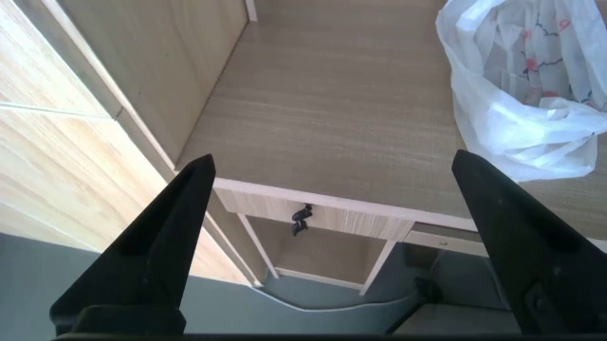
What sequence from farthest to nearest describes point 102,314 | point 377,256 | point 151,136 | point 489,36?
1. point 377,256
2. point 489,36
3. point 151,136
4. point 102,314

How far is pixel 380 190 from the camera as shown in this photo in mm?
350

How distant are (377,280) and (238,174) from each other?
728 millimetres

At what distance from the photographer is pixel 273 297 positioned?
3.067ft

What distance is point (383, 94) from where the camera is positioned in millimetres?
432

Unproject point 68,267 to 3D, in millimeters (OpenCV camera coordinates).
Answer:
(-768, 299, 1014)

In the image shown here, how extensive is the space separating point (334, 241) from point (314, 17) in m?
0.598

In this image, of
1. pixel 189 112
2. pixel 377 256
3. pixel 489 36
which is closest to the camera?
pixel 189 112

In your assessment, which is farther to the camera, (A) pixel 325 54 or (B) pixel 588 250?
(A) pixel 325 54

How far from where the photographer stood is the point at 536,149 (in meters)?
0.312

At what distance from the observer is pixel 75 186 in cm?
44.7

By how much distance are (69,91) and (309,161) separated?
9.52 inches

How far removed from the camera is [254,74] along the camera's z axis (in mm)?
463

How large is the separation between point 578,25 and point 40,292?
4.662ft

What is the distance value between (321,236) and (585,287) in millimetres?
860

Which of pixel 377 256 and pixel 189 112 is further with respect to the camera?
pixel 377 256

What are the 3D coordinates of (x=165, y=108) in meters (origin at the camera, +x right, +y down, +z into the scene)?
(-0.153, -0.076, 0.345)

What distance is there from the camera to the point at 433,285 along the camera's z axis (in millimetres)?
932

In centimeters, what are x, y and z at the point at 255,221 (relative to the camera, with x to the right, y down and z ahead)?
(-9.2, 8.7, 61.0)

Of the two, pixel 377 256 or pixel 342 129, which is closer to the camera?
pixel 342 129

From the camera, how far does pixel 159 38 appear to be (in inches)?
12.51

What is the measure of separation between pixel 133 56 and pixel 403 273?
913mm

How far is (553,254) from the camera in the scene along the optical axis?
7.7 centimetres
